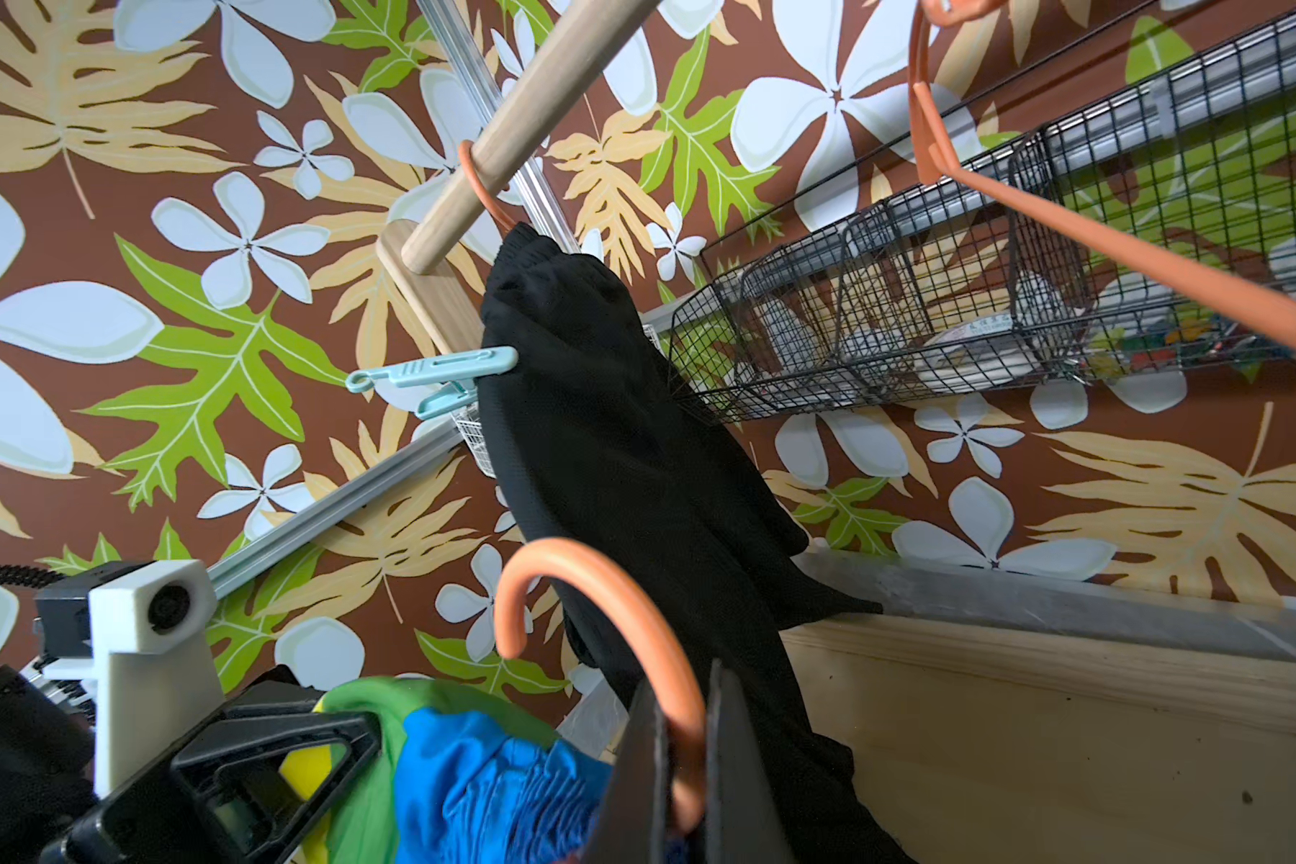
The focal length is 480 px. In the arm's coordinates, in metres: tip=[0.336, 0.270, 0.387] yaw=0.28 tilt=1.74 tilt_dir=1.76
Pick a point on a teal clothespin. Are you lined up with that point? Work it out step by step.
Teal clothespin: at (457, 370)
Where the gripper would land if lowered straight down: (688, 710)
Error right in the image: about -0.072 m
Error up in the image: about 0.144 m
Image right, in the arm's axes = (cos(yaw), sin(yaw)) = (cos(0.28), sin(0.28)) = (0.961, 0.276)
Image up, in the arm's axes = (-sin(yaw), cos(yaw)) = (-0.276, 0.961)
Move = error right * image right + error up * image up = -0.072 * (0.961, 0.276) + 0.144 * (-0.276, 0.961) = (-0.109, 0.119) m
Target = tip + move = (0.336, 0.270) + (-0.109, 0.119) = (0.227, 0.389) m
Length of the move = sqrt((-0.109)^2 + 0.119^2) = 0.161 m
Lined up (within 0.02 m)? 0.161 >= 0.02, so no
